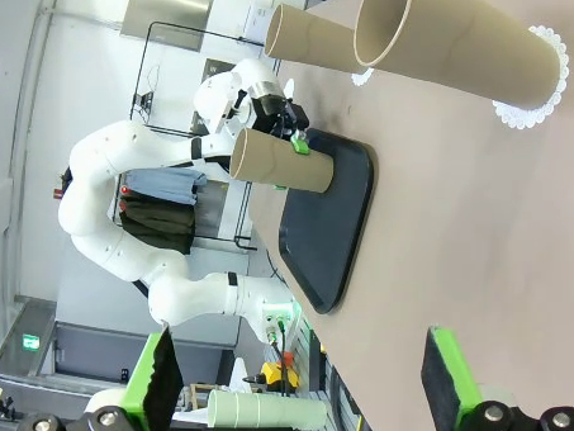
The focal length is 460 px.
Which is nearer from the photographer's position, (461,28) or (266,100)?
(461,28)

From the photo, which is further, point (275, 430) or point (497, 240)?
point (275, 430)

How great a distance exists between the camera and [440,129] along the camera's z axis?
48.7cm

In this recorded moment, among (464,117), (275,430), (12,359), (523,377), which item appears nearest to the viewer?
(523,377)

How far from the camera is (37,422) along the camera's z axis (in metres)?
0.098

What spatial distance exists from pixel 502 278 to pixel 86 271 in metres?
4.781

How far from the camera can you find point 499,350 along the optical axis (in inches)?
13.74

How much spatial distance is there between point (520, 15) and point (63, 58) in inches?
177.80

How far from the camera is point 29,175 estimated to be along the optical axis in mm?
4151

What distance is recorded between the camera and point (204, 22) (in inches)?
162.84

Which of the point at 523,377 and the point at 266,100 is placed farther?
the point at 266,100

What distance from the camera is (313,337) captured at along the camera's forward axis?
1.055 m

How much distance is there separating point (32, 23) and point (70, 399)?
332.6 centimetres

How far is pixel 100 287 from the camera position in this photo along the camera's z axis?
458.8 cm

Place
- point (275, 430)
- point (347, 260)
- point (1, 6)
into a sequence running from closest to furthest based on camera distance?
point (347, 260), point (275, 430), point (1, 6)

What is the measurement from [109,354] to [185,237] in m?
1.996

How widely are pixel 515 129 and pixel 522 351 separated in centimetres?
19.3

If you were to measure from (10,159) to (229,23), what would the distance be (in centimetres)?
248.8

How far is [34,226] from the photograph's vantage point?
14.073 ft

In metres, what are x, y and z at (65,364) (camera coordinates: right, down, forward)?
(-2.666, 1.792, 4.889)

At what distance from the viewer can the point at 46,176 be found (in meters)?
4.197

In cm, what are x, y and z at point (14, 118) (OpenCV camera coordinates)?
(-250.8, -88.7, 365.0)

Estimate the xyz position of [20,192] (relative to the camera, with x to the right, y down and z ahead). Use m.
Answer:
(-2.722, -0.236, 4.158)
